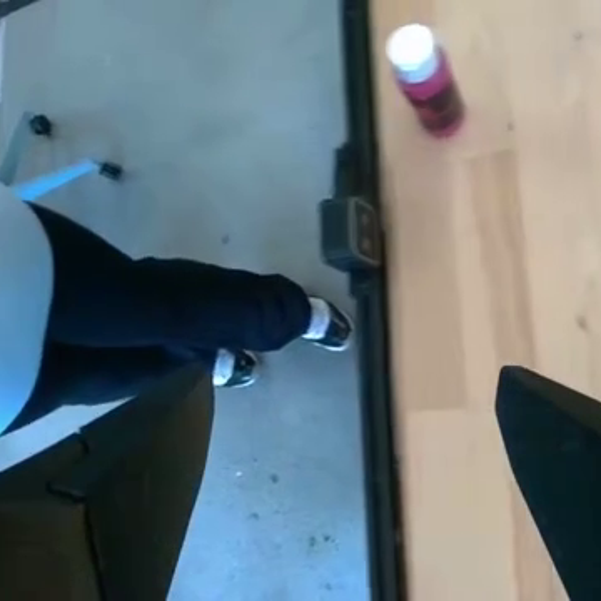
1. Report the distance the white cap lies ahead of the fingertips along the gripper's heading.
253 mm.
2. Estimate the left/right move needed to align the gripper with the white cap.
Right by 48 mm.
